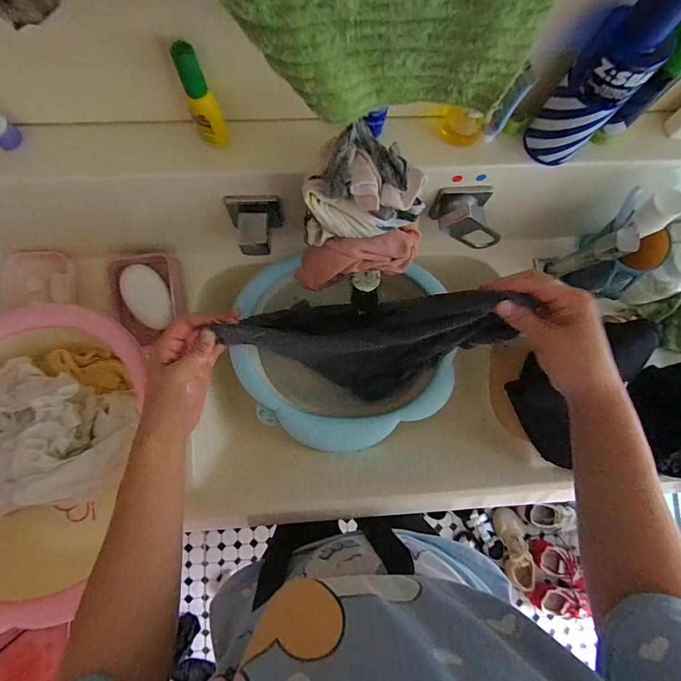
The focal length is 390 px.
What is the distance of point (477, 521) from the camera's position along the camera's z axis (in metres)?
1.29

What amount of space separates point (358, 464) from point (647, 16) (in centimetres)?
52.6

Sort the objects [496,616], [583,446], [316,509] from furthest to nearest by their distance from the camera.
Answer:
[316,509], [583,446], [496,616]

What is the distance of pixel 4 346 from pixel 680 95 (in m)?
0.76

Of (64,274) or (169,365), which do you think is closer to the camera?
(169,365)

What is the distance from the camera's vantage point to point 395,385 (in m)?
0.58

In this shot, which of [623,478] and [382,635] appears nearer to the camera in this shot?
[382,635]

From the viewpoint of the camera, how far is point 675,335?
0.55m

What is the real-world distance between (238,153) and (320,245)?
22.7 cm

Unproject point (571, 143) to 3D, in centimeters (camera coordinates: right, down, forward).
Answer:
(22.2, -18.9, 37.8)

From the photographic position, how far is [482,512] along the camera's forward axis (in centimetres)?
130.0

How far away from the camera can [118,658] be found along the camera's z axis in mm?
284

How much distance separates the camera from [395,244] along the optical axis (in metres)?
0.41

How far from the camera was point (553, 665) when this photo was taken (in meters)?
0.24

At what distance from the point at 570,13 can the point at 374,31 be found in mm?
206

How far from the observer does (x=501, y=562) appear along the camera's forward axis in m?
1.26

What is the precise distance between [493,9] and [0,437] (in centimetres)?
58.5

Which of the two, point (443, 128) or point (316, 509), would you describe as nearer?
point (443, 128)

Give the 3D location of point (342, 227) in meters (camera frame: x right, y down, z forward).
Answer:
(0.001, -0.109, 0.379)

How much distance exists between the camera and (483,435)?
0.59 m

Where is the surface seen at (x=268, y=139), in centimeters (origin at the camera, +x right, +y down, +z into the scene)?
(-9.7, -27.1, 53.3)

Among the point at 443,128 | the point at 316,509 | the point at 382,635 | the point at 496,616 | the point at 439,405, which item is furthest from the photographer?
the point at 439,405

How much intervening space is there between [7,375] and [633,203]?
721 millimetres
